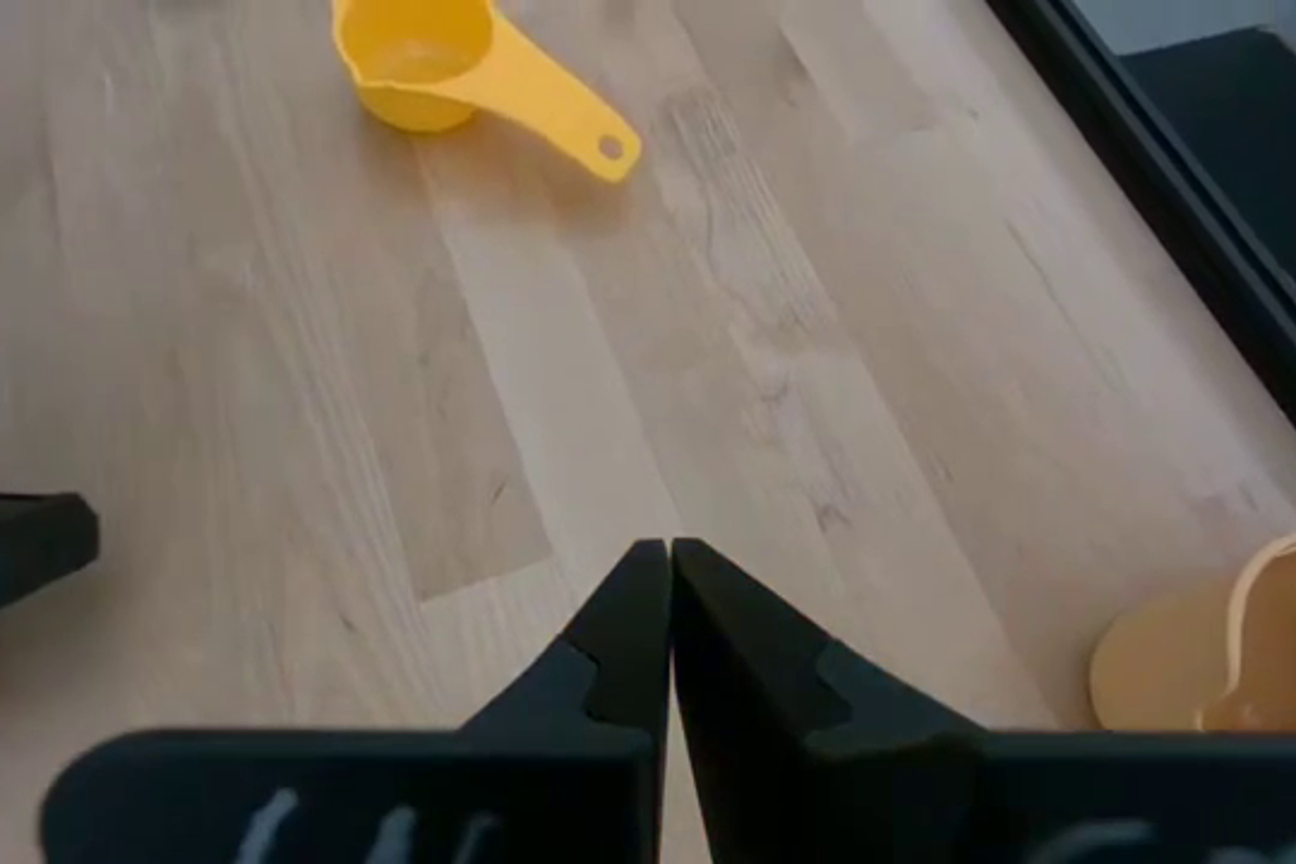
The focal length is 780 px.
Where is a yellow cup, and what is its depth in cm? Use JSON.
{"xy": [471, 56], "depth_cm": 31.7}
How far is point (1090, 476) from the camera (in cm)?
29.2
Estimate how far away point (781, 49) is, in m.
0.365
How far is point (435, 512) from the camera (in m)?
0.267
